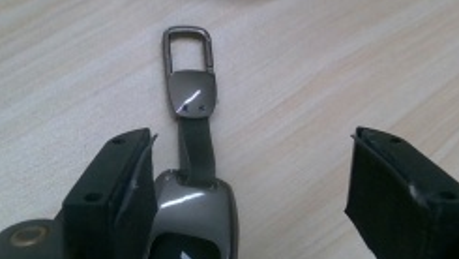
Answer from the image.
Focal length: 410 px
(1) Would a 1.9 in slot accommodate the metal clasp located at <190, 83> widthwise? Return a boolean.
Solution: True
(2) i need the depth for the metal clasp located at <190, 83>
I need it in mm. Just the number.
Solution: 168
